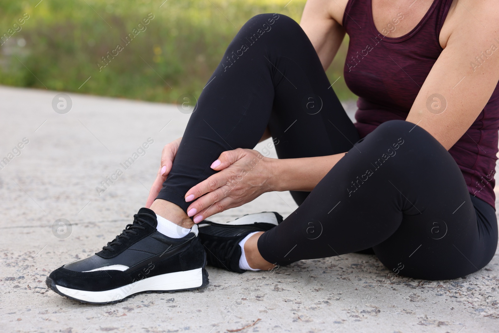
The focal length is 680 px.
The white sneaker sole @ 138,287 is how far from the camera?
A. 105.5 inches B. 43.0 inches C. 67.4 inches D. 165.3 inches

B. 43.0 inches

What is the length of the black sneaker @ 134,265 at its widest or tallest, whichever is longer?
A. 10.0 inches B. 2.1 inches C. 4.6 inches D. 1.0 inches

A. 10.0 inches

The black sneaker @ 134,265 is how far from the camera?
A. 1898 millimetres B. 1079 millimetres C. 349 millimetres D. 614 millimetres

B. 1079 millimetres

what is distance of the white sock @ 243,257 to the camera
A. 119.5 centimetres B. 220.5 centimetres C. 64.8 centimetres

A. 119.5 centimetres

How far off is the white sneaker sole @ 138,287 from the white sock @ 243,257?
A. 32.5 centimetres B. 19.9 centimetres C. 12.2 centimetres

B. 19.9 centimetres

